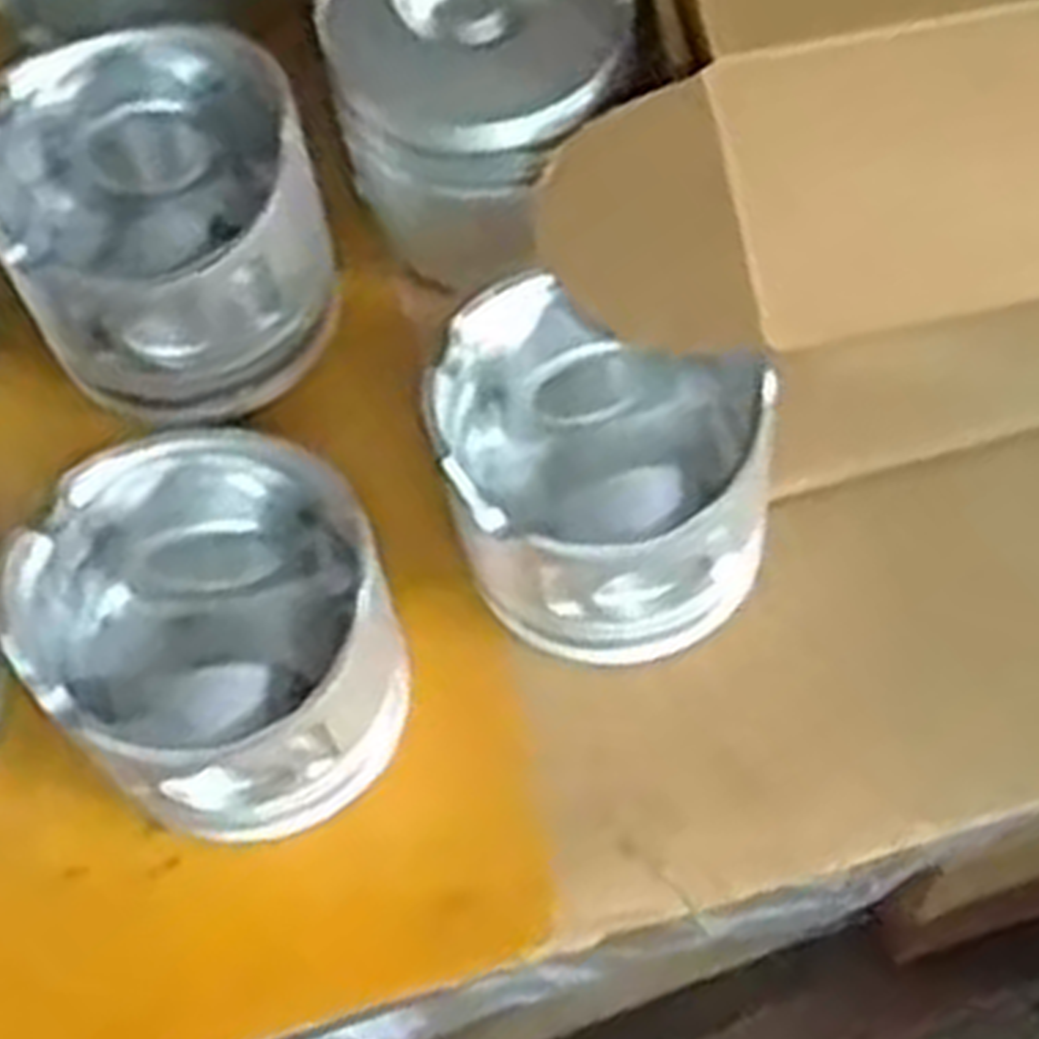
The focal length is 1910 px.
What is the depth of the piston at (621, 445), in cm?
54.0
